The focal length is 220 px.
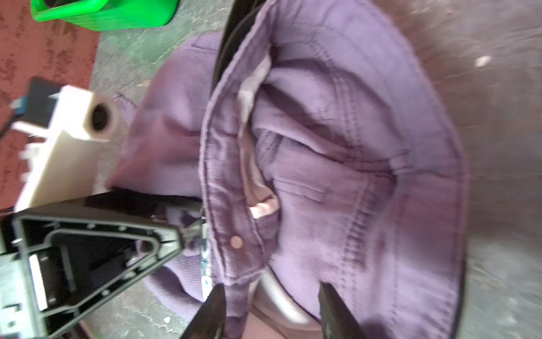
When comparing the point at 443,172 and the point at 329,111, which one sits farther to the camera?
the point at 329,111

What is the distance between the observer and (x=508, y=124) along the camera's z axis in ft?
0.47

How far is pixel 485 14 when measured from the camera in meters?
0.16

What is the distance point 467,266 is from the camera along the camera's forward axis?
14.4 cm

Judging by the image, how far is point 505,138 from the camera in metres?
0.14

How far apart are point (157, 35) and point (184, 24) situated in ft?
0.24

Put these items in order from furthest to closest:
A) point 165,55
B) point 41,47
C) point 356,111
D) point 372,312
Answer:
point 41,47 → point 165,55 → point 356,111 → point 372,312

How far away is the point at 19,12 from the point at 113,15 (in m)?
0.31

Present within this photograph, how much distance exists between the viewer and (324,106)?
16.7 centimetres

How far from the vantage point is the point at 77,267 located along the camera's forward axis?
13.0 cm

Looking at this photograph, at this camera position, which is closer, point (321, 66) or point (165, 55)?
point (321, 66)

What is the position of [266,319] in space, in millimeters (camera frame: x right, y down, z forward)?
(-3, 113, 177)

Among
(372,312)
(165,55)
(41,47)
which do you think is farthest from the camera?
(41,47)

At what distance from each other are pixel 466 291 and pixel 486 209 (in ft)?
0.17

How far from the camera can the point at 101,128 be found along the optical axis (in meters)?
0.17

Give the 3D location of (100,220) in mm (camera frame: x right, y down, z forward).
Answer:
(-98, 27, 126)

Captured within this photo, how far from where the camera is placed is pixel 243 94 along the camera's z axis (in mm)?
152

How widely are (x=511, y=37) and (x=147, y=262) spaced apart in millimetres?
271

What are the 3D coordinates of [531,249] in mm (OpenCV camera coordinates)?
(156, 45, 131)

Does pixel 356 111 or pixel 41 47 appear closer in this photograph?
pixel 356 111

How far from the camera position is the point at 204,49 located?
0.709ft

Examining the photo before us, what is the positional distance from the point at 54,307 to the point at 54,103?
4.71 inches

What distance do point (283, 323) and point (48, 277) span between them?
0.16 meters
